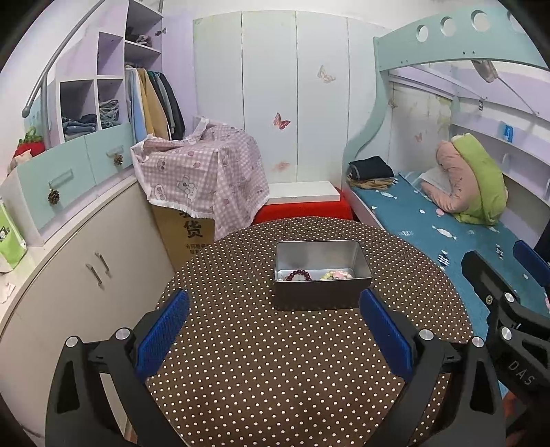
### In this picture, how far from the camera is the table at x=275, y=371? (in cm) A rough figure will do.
24

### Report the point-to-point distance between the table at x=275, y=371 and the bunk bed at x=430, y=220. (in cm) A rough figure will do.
128

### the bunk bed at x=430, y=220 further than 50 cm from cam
Yes

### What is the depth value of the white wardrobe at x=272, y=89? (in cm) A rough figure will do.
133

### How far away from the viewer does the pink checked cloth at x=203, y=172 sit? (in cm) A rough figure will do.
88

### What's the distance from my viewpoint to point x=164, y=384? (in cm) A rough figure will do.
21

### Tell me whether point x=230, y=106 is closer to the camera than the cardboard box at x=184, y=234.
No

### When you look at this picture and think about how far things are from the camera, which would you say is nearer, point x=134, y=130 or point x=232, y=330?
point x=232, y=330

